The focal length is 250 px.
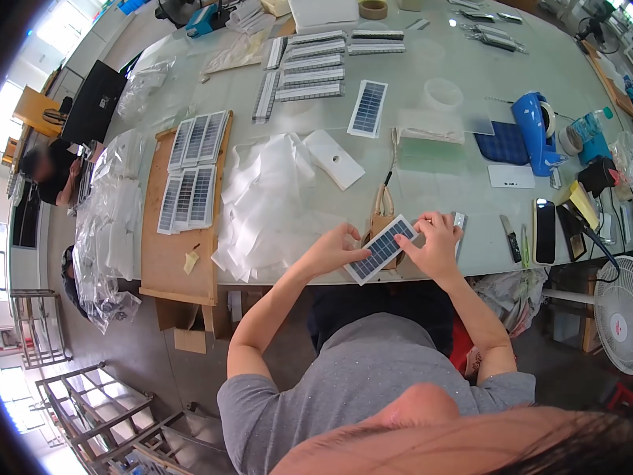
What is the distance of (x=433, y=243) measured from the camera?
0.384 meters

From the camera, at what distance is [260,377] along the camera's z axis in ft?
0.953

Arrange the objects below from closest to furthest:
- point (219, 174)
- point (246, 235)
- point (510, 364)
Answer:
point (510, 364)
point (246, 235)
point (219, 174)

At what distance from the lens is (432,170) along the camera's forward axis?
477 mm

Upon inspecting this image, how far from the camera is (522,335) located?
1036 millimetres

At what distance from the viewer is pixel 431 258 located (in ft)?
1.240

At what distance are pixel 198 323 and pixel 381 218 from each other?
1.131 meters

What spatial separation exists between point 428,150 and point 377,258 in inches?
10.65

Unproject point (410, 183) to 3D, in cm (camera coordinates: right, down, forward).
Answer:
(19.8, -11.7, 48.5)

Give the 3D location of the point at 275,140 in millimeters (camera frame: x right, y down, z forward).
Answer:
(-96, -217, 516)

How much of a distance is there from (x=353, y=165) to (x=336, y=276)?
0.231 metres

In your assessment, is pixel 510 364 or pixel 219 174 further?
pixel 219 174

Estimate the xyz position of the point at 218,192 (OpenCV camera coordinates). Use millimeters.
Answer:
(-234, -107, 541)

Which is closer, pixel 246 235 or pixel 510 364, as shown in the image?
pixel 510 364

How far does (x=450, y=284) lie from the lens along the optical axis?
36.4cm

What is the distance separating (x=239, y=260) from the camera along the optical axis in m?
0.478

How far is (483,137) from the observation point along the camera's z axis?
460 millimetres

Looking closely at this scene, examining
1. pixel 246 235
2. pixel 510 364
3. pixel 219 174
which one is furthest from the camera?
pixel 219 174

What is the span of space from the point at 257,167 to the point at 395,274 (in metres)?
0.367

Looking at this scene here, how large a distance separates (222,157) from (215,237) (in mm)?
196

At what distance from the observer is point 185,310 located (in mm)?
1124

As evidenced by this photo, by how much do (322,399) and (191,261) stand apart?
0.452 meters
